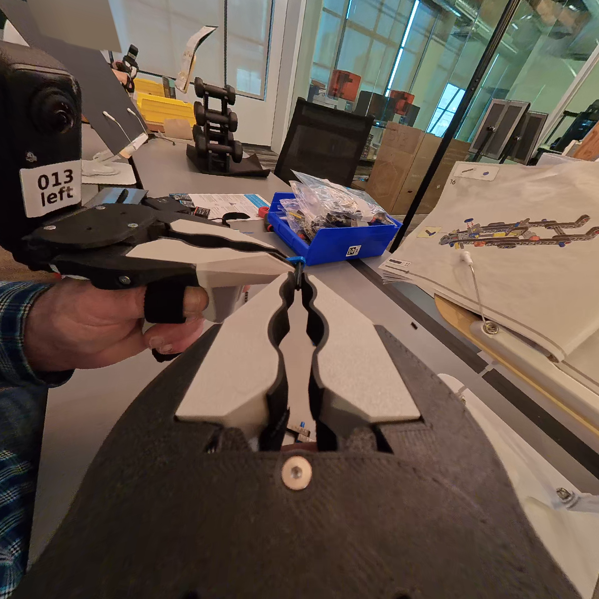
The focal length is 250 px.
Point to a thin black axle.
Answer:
[298, 278]

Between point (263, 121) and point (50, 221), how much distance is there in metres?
5.686

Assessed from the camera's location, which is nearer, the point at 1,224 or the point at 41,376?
the point at 1,224

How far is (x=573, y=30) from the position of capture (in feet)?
10.295

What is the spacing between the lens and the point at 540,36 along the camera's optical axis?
3360 millimetres

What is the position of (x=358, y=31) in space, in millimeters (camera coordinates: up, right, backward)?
(4561, 1001, -4280)

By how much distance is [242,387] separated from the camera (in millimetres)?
70

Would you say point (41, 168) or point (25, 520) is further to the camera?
point (25, 520)

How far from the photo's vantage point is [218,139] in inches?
43.69

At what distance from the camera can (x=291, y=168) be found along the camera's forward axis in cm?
144.1

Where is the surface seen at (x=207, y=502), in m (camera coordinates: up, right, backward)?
(-0.037, -0.017, -0.045)

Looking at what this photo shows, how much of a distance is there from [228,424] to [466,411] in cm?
6.1

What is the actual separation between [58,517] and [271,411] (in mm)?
280

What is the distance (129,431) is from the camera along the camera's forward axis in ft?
0.196

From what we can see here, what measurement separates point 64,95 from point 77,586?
0.651 ft

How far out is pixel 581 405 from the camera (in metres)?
0.194

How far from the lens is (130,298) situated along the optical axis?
15.3 cm

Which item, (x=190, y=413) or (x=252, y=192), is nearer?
(x=190, y=413)
